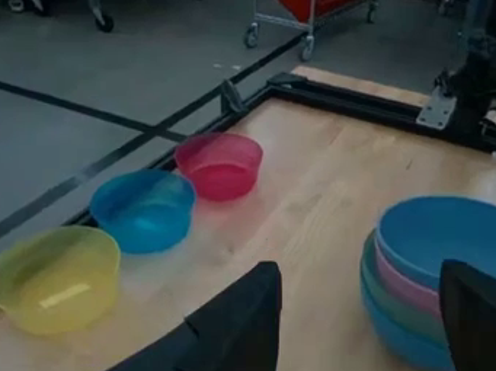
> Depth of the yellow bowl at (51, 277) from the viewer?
Maybe 0.486 m.
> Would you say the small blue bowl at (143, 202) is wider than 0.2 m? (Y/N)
N
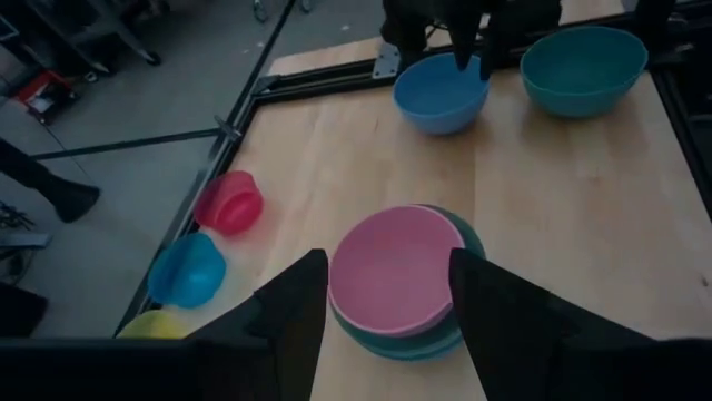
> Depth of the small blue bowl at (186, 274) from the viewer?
Maybe 0.583 m.
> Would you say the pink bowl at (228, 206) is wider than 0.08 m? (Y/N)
Y
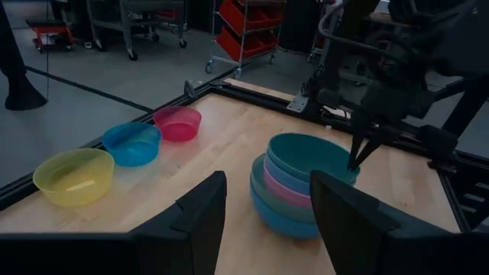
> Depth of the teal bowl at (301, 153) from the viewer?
Maybe 0.439 m.
